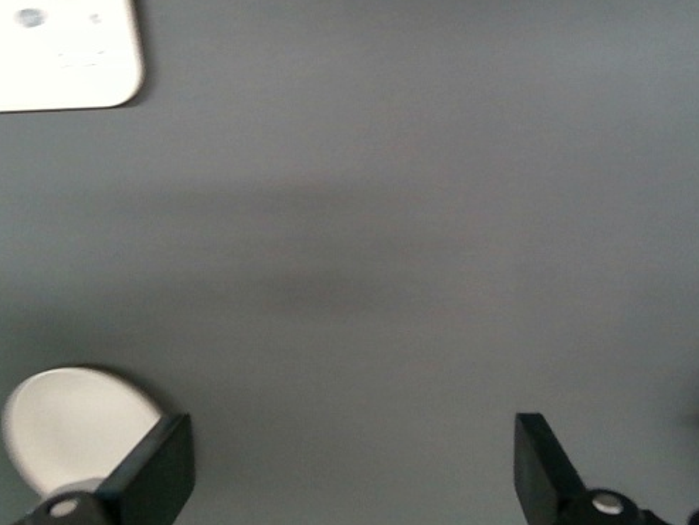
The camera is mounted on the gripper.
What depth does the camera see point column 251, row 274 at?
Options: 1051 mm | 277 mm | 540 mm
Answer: 540 mm
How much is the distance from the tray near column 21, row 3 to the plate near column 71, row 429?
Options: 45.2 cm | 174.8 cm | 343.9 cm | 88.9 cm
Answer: 45.2 cm
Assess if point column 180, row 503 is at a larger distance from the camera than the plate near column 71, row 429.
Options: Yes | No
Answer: No
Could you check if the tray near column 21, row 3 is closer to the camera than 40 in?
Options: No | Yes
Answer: Yes
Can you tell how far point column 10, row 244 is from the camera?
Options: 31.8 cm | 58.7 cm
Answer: 58.7 cm
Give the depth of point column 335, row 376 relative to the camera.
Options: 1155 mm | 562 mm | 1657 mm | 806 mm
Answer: 562 mm
